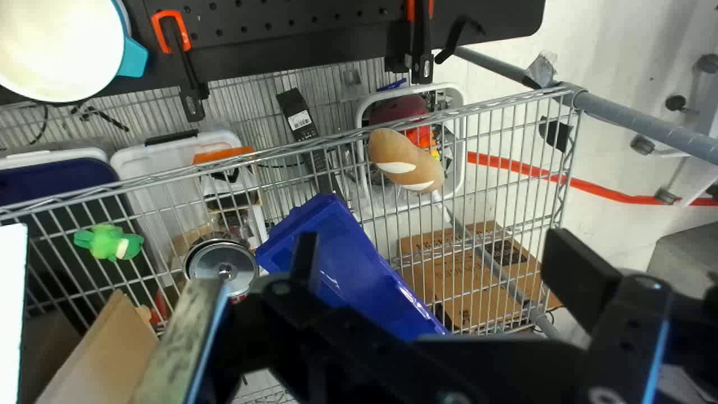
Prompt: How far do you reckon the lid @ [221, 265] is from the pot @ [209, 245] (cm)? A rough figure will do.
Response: 4 cm.

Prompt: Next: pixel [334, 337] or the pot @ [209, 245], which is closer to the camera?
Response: Pixel [334, 337].

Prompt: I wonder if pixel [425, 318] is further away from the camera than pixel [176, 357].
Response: Yes.

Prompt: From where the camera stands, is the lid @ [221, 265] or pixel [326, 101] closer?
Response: The lid @ [221, 265].

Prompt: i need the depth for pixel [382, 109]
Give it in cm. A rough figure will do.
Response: 106 cm.

